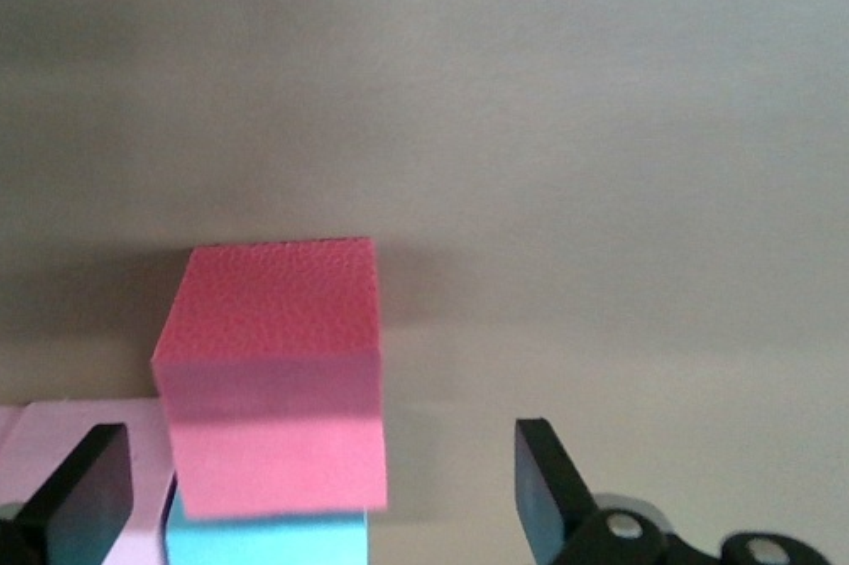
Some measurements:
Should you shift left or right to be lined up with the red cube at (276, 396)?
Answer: left
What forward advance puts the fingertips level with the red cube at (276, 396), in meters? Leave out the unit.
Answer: 0.006
